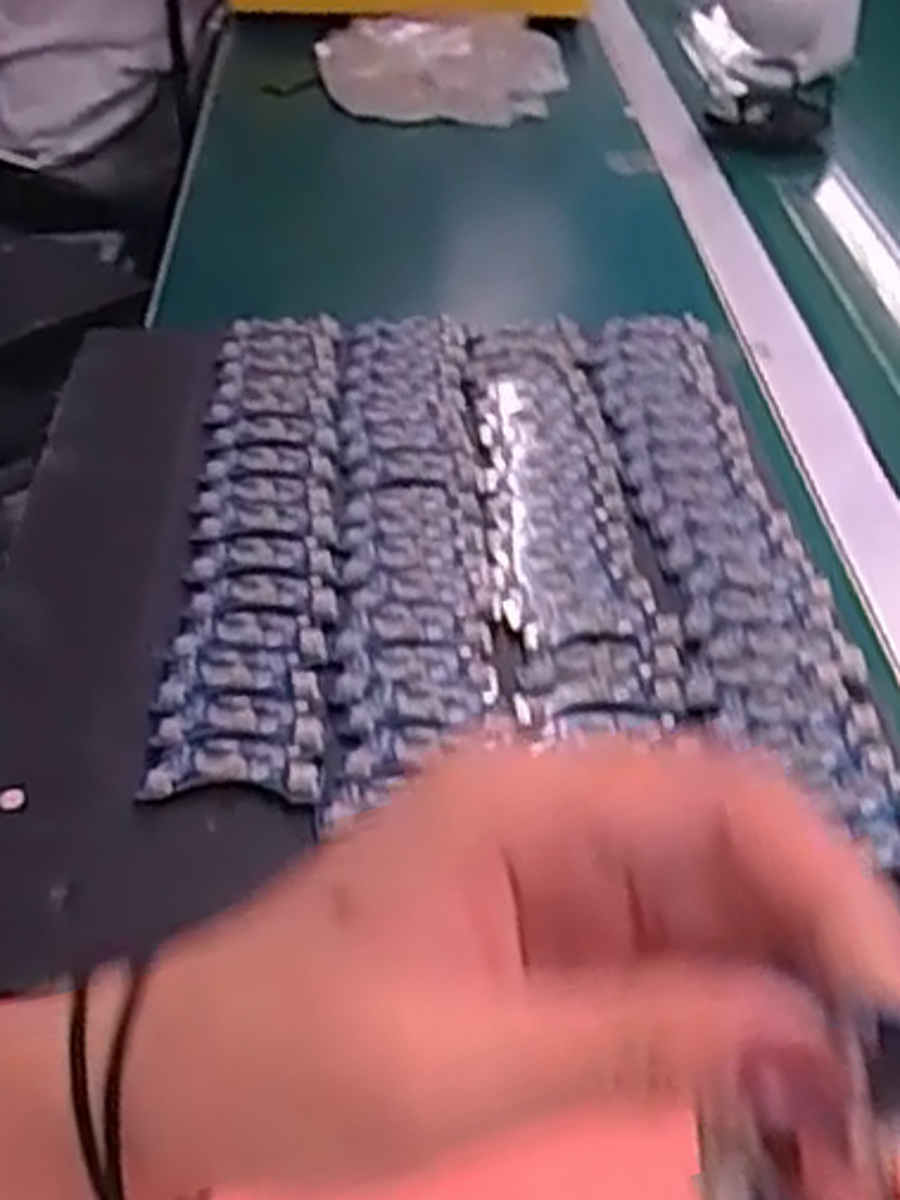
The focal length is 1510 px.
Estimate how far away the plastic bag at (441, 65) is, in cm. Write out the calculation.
Edge pixels: (316, 72), (566, 72)
Real span ≈ 21.1 cm
Span in the image = 566 − 316 = 250 px
Depth = focal length × real span ÷ span in the image = 1510 × 21.1 ÷ 250 = 127.4 cm
